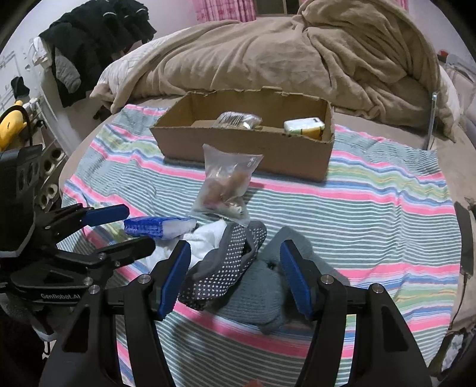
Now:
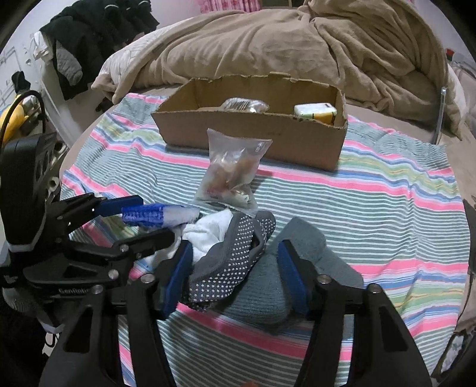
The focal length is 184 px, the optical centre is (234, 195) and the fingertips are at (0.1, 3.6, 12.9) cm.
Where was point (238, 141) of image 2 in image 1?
[231, 156]
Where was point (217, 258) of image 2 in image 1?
[212, 262]
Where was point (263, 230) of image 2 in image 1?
[254, 238]
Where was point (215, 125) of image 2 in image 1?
[210, 141]
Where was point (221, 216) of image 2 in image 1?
[216, 226]
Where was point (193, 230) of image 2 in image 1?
[190, 239]
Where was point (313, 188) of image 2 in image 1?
[302, 198]
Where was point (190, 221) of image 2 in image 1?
[187, 231]
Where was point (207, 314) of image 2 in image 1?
[203, 314]
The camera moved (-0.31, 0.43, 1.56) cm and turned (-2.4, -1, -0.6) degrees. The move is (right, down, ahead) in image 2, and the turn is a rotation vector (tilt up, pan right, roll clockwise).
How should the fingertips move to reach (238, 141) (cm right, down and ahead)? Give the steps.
In image 1: (231, 156)
Lens distortion: small
With the camera's turn undone = (231, 156) rotated by (2.4, 1, 0.6) degrees = (235, 148)
Disparity in y = 148 - 141 = 7 px, too small to triangulate
Estimated depth: about 18.1 cm
Right of the camera: about 0.4 cm
Down from the camera: about -5.5 cm
From the fingertips = (right, down, depth) - fingertips = (0.4, -5.5, 18.1) - (0.1, 3.6, 12.9) = (0.3, -9.1, 5.2) cm
If I closed now, would that point be between the fingertips? no
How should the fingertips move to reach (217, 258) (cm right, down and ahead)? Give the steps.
In image 1: (212, 262)
Lens distortion: small
With the camera's turn undone = (212, 262) rotated by (2.4, 1, 0.6) degrees = (215, 253)
Disparity in y = 253 - 258 = -5 px, too small to triangulate
Estimated depth: about 11.7 cm
Right of the camera: about -1.2 cm
Down from the camera: about 4.2 cm
From the fingertips = (right, down, depth) - fingertips = (-1.2, 4.2, 11.7) - (0.1, 3.6, 12.9) = (-1.3, 0.6, -1.2) cm
If I closed now, would that point be between the fingertips? yes
